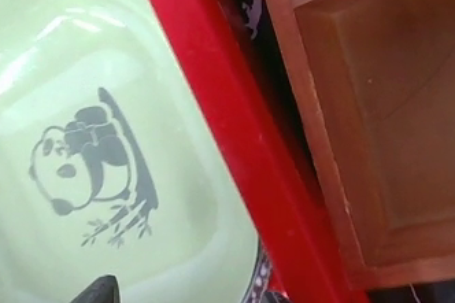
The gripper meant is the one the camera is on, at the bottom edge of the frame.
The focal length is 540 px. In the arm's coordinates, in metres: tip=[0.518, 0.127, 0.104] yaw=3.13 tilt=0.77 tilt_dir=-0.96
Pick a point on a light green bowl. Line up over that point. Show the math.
Light green bowl: at (43, 156)
Going straight down, the gripper lands at: (252, 255)
Error right in the image: about -0.091 m
Error up in the image: about 0.030 m
Image right, in the arm's axes = (cos(yaw), sin(yaw)) = (cos(3.13), sin(3.13)) = (-1.000, 0.012)
Image up, in the arm's axes = (-sin(yaw), cos(yaw)) = (-0.012, -1.000)
Move = error right * image right + error up * image up = -0.091 * (-1.000, 0.012) + 0.030 * (-0.012, -1.000) = (0.091, -0.031) m
Target = tip + move = (0.518, 0.127) + (0.091, -0.031) = (0.609, 0.096) m
Length of the move = sqrt(0.091^2 + (-0.031)^2) = 0.096 m
Lined up before the move (within 0.02 m)? 0.096 >= 0.02, so no
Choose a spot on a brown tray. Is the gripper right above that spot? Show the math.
Brown tray: at (451, 28)
Going straight down, the gripper lands at: (252, 255)
Error right in the image: about 0.053 m
Error up in the image: about 0.076 m
Image right, in the arm's axes = (cos(yaw), sin(yaw)) = (cos(3.13), sin(3.13)) = (-1.000, 0.012)
Image up, in the arm's axes = (-sin(yaw), cos(yaw)) = (-0.012, -1.000)
Move = error right * image right + error up * image up = 0.053 * (-1.000, 0.012) + 0.076 * (-0.012, -1.000) = (-0.054, -0.075) m
Target = tip + move = (0.518, 0.127) + (-0.054, -0.075) = (0.464, 0.052) m
Length of the move = sqrt((-0.054)^2 + (-0.075)^2) = 0.092 m
Lined up (within 0.02 m)? 0.092 >= 0.02, so no
